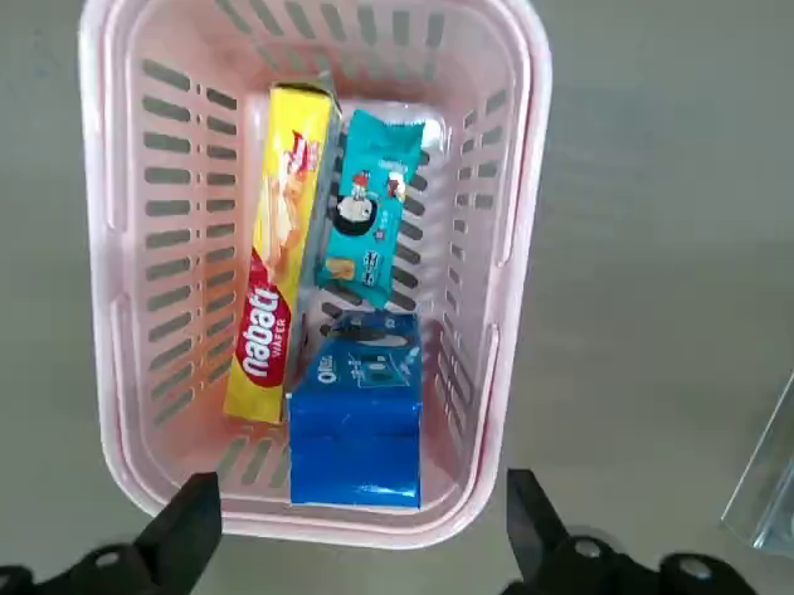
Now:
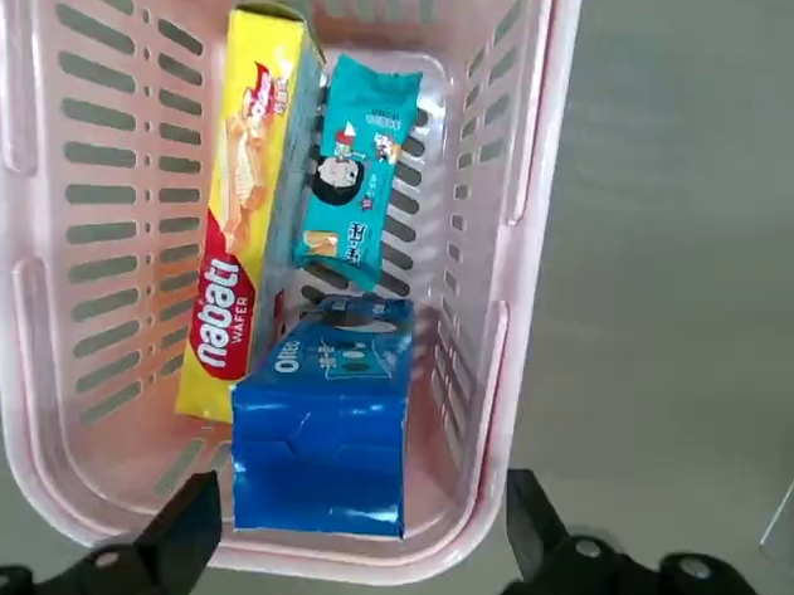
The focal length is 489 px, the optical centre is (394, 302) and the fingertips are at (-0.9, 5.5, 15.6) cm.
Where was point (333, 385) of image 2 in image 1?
[365, 393]
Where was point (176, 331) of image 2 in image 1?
[218, 345]
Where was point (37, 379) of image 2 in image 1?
[125, 390]
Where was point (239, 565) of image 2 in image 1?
[291, 535]
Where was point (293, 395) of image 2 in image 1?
[335, 401]
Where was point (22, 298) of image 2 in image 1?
[116, 326]
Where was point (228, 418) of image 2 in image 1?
[272, 419]
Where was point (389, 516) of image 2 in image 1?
[409, 492]
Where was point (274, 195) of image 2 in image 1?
[307, 235]
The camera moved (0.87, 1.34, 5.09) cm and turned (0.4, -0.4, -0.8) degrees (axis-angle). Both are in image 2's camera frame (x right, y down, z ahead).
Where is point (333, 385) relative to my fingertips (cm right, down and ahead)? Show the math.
In image 1: (365, 393)
Lens distortion: small
With the camera's turn undone = (365, 393) rotated by (-0.4, 0.4, 0.8) degrees = (367, 396)
Disparity in x = 367 - 333 = 34 px
Pixels from centre = 367 - 394 = -27 px
Depth = (focal length * move right - pixels from centre * move ahead) / disparity = (489 * 0.87 - (-27) * 5.09) / 34 = (425.43 - (-137.43)) / 34 = 562.86 / 34 = 16.6 cm
Right of the camera = (x - centre x) * depth / focal length = (333 - 394) * 16.6 / 489 = -2.1 cm
Down from the camera = (y - centre y) * depth / focal length = (385 - 302) * 16.6 / 489 = 2.8 cm
Offset = (right, down, depth) - fingertips = (-2.1, 2.8, 16.6) - (-0.9, 5.5, 15.6) = (-1.2, -2.7, 1.0) cm
Is that point where the fingertips would close? no
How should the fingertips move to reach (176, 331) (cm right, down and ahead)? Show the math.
In image 1: (218, 345)
Lens distortion: small
With the camera's turn undone = (218, 345) rotated by (-0.4, 0.4, 0.8) degrees = (221, 346)
Disparity in x = 221 - 176 = 45 px
Pixels from centre = 221 - 394 = -173 px
Depth = (focal length * move right - pixels from centre * move ahead) / disparity = (489 * 0.87 - (-173) * 5.09) / 45 = (425.43 - (-880.57)) / 45 = 1306 / 45 = 29.0 cm
Right of the camera = (x - centre x) * depth / focal length = (176 - 394) * 29.0 / 489 = -12.9 cm
Down from the camera = (y - centre y) * depth / focal length = (331 - 302) * 29.0 / 489 = 1.7 cm
Offset = (right, down, depth) - fingertips = (-12.9, 1.7, 29.0) - (-0.9, 5.5, 15.6) = (-12.0, -3.8, 13.4) cm
Is that point where the fingertips would close? no
